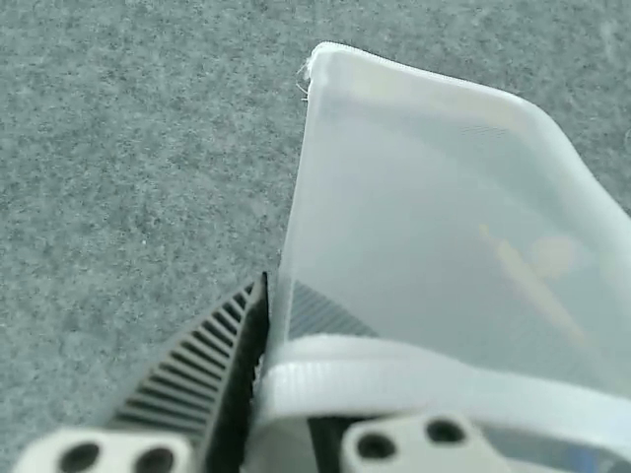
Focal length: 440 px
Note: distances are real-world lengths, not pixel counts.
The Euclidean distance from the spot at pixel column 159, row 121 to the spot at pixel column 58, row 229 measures 3.0 inches.
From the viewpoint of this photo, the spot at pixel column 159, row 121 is 9.7 inches away.
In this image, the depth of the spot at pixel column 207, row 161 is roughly 9.6 inches.
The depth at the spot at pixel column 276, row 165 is 9.7 inches.
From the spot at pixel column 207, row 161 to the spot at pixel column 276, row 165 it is 1.5 inches.
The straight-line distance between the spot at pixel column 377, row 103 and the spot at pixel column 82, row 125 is 6.4 inches.
